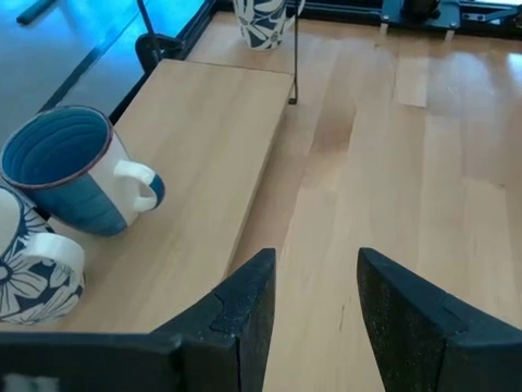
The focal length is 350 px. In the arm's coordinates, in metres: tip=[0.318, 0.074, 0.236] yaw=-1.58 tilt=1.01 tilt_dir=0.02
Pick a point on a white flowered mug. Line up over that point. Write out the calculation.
White flowered mug: at (8, 266)
Going straight down, the gripper lands: below the image
Gap right in the image ≈ -0.191 m
Gap up in the image ≈ 0.050 m
Image right, in the arm's axes = (cos(yaw), sin(yaw)) = (cos(-1.58), sin(-1.58)) = (-0.009, -1.000)
Image up, in the arm's axes = (-sin(yaw), cos(yaw)) = (1.000, -0.009)
Move = gap right × image right + gap up × image up = -0.191 × (-0.009, -1.000) + 0.050 × (1.000, -0.009) = (0.052, 0.191) m
Target = tip + move = (0.318, 0.074) + (0.052, 0.191) = (0.370, 0.265) m
Distance to move = √(0.052² + 0.191²) = 0.198 m
Lined up before moving (within 0.02 m)? 0.198 ≥ 0.02, so no
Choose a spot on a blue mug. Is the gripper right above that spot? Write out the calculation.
Blue mug: at (63, 161)
Going straight down, the gripper lands: below the image
Gap right in the image ≈ -0.215 m
Gap up in the image ≈ 0.167 m
Image right, in the arm's axes = (cos(yaw), sin(yaw)) = (cos(-1.58), sin(-1.58)) = (-0.009, -1.000)
Image up, in the arm's axes = (-sin(yaw), cos(yaw)) = (1.000, -0.009)
Move = gap right × image right + gap up × image up = -0.215 × (-0.009, -1.000) + 0.167 × (1.000, -0.009) = (0.169, 0.213) m
Target = tip + move = (0.318, 0.074) + (0.169, 0.213) = (0.487, 0.287) m
Distance to move = √(0.169² + 0.213²) = 0.272 m
Lined up (within 0.02 m)? 0.272 ≥ 0.02, so no
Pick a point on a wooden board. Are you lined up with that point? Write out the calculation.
Wooden board: at (198, 123)
Going straight down, the gripper lands: below the image
Gap right in the image ≈ -0.122 m
Gap up in the image ≈ 0.282 m
Image right, in the arm's axes = (cos(yaw), sin(yaw)) = (cos(-1.58), sin(-1.58)) = (-0.009, -1.000)
Image up, in the arm's axes = (-sin(yaw), cos(yaw)) = (1.000, -0.009)
Move = gap right × image right + gap up × image up = -0.122 × (-0.009, -1.000) + 0.282 × (1.000, -0.009) = (0.283, 0.119) m
Target = tip + move = (0.318, 0.074) + (0.283, 0.119) = (0.601, 0.193) m
Distance to move = √(0.283² + 0.119²) = 0.307 m
Lined up (within 0.02 m)? 0.307 ≥ 0.02, so no
